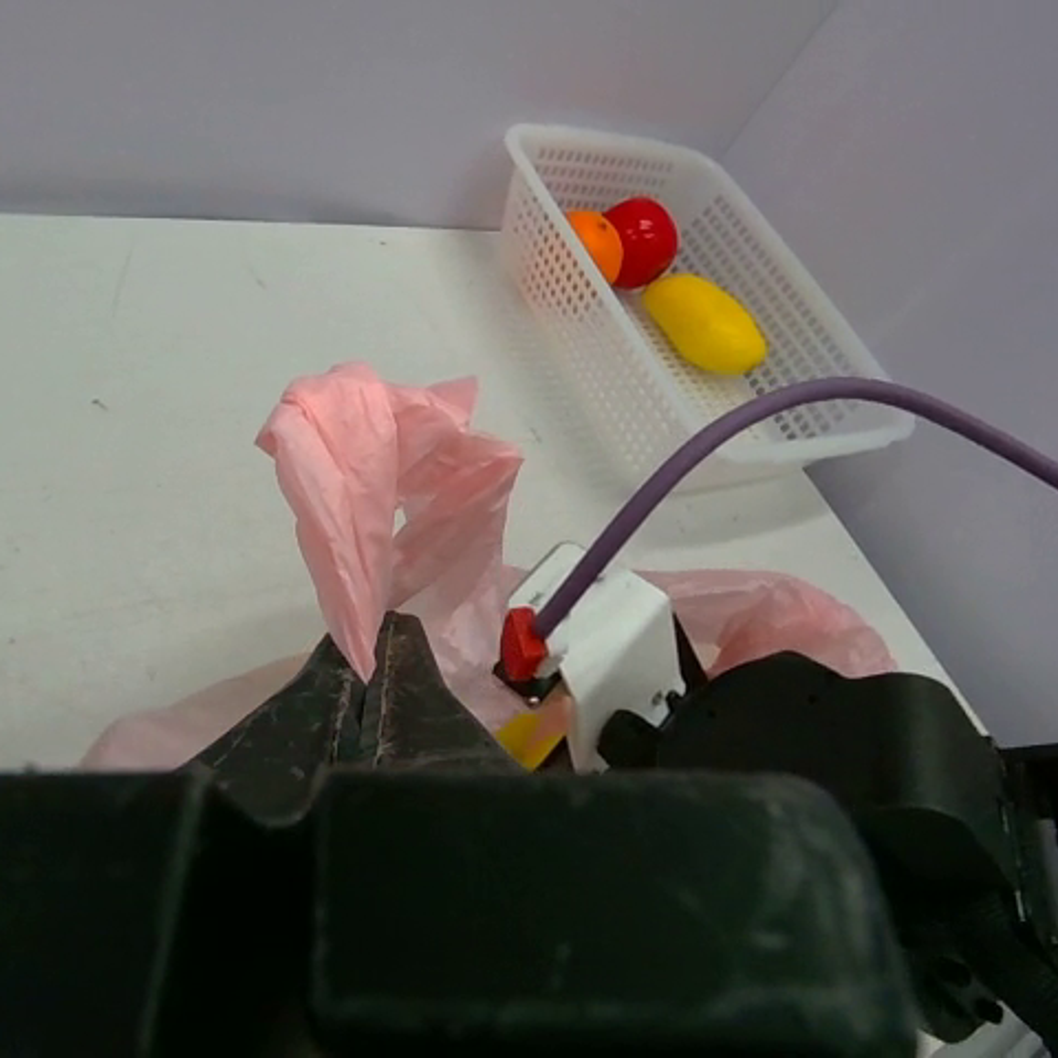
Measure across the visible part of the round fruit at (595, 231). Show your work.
Real size ≈ 5.9 cm
Opposite edges: (581, 210), (620, 268)
Size in pixels = √((620 − 581)² + (268 − 210)²) = 70 px
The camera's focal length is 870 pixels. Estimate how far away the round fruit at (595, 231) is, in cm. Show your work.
Distance = focal length × real size ÷ size in pixels = 870 × 5.9 ÷ 70 = 73.3 cm
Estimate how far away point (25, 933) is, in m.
0.03
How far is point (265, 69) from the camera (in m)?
0.59
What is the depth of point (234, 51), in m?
0.57
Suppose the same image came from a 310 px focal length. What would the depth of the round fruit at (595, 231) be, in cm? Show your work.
Distance = focal length × real size ÷ size in pixels = 310 × 5.9 ÷ 70 = 26.1 cm
